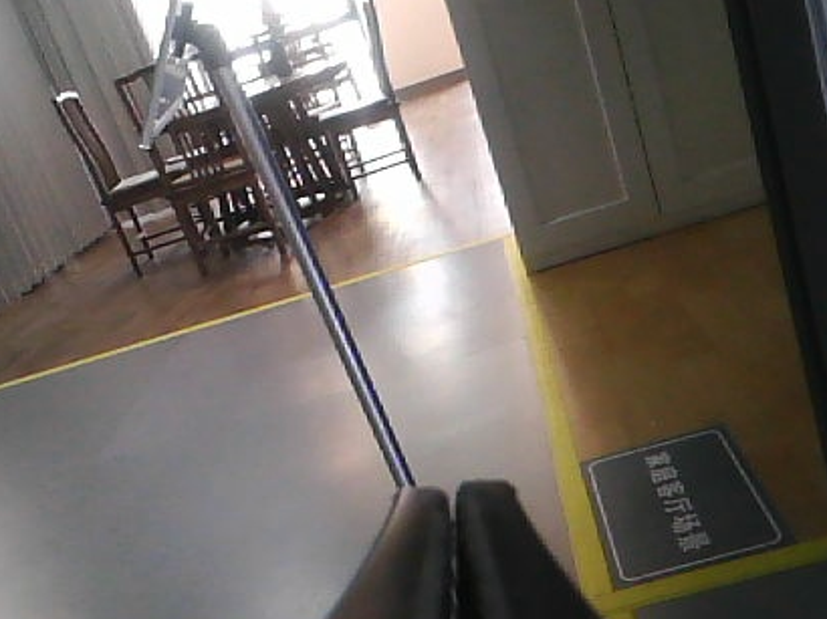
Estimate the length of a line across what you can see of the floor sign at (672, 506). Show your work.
Real size ≈ 29.8 cm
Endpoints: (600, 526), (756, 483)
Apparent size = √((756 − 600)² + (526 − 483)²) = 162 px
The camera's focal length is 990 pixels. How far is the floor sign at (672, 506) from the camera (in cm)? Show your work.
Distance = focal length × real size / apparent size = 990 × 29.8 / 162 = 182.1 cm
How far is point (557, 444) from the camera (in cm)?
224.2
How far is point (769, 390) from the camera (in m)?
2.155
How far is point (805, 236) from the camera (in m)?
0.601
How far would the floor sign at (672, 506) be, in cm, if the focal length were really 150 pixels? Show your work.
Distance = focal length × real size / apparent size = 150 × 29.8 / 162 = 27.6 cm
